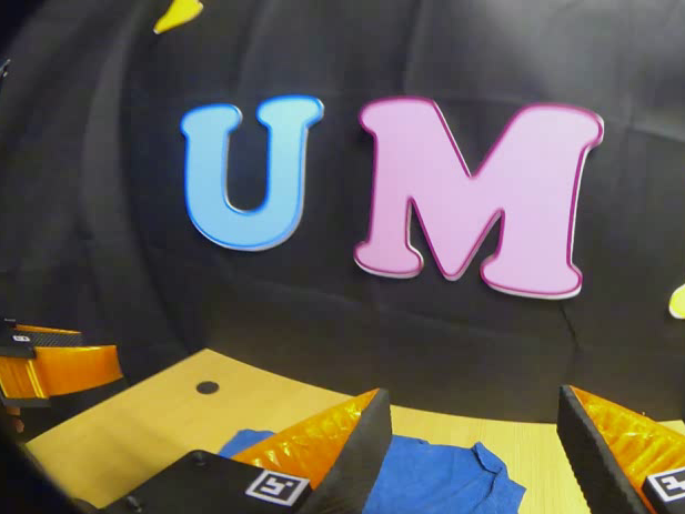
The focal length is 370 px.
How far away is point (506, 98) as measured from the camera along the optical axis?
437mm

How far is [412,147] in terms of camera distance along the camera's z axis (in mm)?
522

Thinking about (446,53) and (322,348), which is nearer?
(446,53)

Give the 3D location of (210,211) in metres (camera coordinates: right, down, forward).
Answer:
(-0.296, -0.105, 0.741)

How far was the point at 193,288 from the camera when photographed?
83.7 centimetres

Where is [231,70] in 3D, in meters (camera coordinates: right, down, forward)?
(-0.278, -0.429, 0.647)

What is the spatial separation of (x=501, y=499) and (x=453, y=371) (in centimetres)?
28.0

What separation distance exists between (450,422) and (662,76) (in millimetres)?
804

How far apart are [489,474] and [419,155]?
1.907 ft

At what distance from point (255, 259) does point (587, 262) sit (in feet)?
1.993

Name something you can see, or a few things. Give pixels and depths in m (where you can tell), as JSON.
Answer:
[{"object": "counter", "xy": [136, 429]}, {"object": "garment", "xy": [441, 512], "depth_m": 0.362}]

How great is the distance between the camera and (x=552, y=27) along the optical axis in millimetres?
375

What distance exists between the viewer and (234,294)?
77.6 centimetres

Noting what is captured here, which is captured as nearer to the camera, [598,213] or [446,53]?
[598,213]

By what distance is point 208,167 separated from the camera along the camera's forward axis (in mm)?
715

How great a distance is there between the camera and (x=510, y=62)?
0.421 meters

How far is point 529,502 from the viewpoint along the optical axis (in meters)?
0.356

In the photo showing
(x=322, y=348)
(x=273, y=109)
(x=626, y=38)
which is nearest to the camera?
(x=626, y=38)
